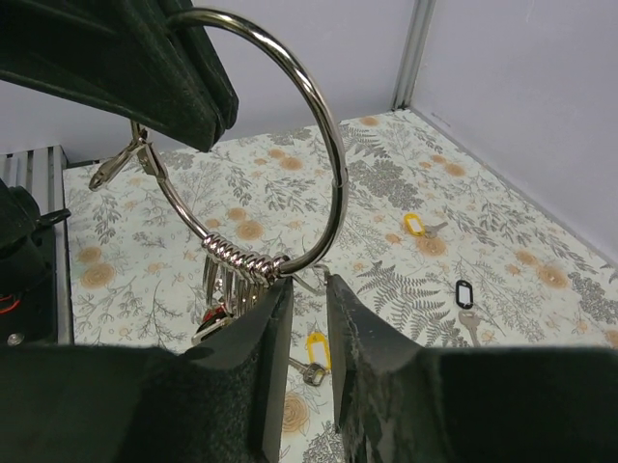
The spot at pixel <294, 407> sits 14.8 in from the camera.
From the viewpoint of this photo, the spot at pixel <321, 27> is 28.2 in away.
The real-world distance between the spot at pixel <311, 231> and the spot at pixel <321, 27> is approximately 16.6 in.
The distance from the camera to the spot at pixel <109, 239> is 20.2 in.
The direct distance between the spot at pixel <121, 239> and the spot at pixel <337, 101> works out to 21.8 in.
